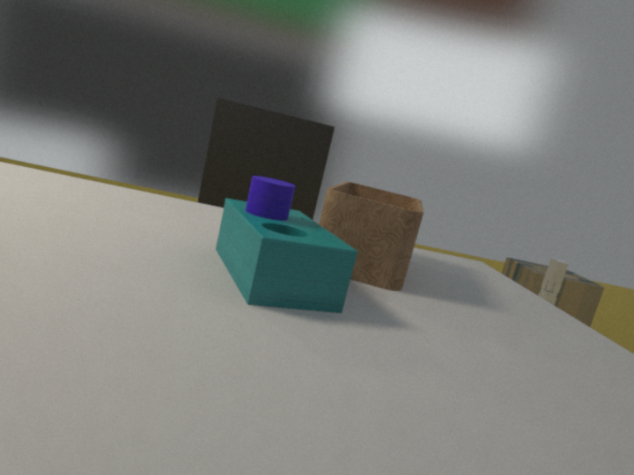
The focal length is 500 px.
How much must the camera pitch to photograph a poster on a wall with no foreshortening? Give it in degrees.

11

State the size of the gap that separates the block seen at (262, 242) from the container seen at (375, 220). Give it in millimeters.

16

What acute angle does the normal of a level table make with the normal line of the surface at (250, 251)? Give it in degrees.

90

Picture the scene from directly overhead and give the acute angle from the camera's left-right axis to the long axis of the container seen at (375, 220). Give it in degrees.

79

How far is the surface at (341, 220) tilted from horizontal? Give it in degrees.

90

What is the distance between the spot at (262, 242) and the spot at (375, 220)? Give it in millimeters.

142

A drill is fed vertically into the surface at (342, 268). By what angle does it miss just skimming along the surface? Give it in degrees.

0

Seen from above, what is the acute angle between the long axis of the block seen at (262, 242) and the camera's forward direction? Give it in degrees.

24

